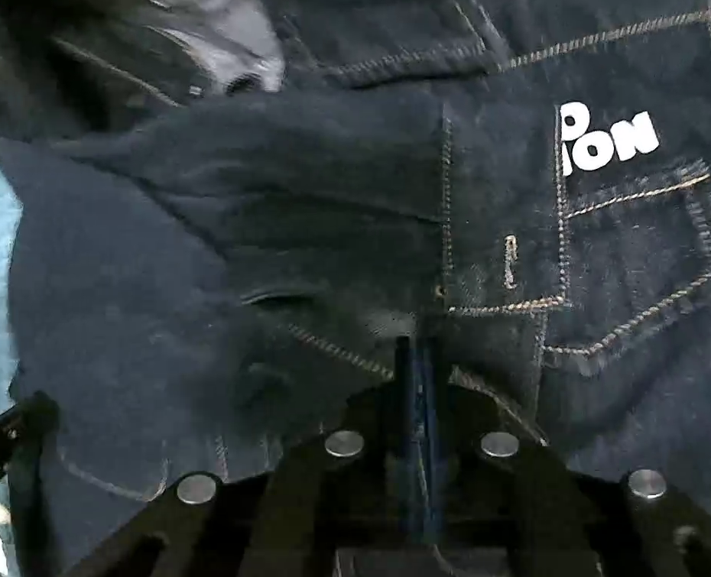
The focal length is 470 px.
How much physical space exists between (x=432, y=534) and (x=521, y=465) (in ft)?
0.068

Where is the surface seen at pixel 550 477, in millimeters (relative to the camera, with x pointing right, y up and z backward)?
(33, -34, -74)

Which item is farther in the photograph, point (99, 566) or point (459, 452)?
point (459, 452)

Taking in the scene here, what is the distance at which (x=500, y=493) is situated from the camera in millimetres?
77

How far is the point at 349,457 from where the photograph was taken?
0.274ft

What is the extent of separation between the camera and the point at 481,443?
0.085 metres

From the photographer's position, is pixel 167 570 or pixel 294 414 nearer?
pixel 167 570

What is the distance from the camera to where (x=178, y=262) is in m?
0.174

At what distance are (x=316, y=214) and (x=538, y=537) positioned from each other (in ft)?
0.395

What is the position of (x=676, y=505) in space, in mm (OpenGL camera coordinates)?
(52, -39, -61)

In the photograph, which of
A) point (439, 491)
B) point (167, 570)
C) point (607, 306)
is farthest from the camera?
point (607, 306)

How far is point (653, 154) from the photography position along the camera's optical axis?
0.128 meters

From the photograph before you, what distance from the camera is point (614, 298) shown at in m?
0.127

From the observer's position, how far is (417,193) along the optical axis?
5.73 inches

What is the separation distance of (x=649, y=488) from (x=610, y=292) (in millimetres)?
76

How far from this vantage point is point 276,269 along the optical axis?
0.160 meters

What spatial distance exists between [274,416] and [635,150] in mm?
151

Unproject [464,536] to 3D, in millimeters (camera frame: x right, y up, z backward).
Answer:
(17, -44, -73)

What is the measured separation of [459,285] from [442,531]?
0.084 meters

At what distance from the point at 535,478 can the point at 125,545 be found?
0.071 meters

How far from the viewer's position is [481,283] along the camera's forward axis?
0.461ft

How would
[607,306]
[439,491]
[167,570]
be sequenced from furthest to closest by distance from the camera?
[607,306], [439,491], [167,570]

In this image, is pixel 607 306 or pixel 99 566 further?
pixel 607 306
